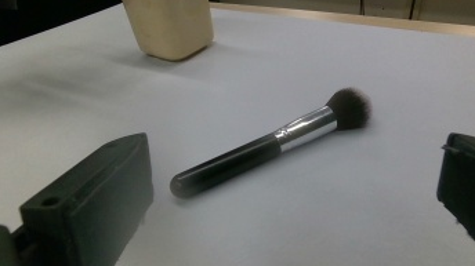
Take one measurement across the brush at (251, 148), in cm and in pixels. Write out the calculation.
True size: about 15.5 cm
Endpoints: (171, 181), (367, 102)
Size in the image = sqrt((367 - 171)^2 + (181 - 102)^2) = 211 px
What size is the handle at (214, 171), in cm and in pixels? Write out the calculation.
True size: about 8.0 cm
Endpoints: (171, 191), (278, 143)
Size in the image = sqrt((278 - 171)^2 + (191 - 143)^2) = 117 px
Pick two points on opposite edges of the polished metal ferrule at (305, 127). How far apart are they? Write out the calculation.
True size: about 1.8 cm
Endpoints: (301, 118), (311, 139)
Size in the image = sqrt((311 - 301)^2 + (139 - 118)^2) = 23 px
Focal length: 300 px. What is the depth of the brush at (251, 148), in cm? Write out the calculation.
Depth = focal length * true size / size in the image = 300 * 15.5 / 211 = 22.0 cm
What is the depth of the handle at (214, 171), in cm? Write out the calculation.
Depth = focal length * true size / size in the image = 300 * 8.0 / 117 = 20.5 cm
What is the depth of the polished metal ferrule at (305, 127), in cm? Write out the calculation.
Depth = focal length * true size / size in the image = 300 * 1.8 / 23 = 23.5 cm
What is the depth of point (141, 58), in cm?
39.5
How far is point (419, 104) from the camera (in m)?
0.261
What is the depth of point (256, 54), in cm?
37.1
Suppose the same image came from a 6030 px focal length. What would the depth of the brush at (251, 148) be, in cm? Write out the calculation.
Depth = focal length * true size / size in the image = 6030 * 15.5 / 211 = 443.0 cm
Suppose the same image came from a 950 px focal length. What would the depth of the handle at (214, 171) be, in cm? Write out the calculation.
Depth = focal length * true size / size in the image = 950 * 8.0 / 117 = 65.0 cm
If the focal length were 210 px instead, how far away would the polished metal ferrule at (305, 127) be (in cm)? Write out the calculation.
Depth = focal length * true size / size in the image = 210 * 1.8 / 23 = 16.4 cm
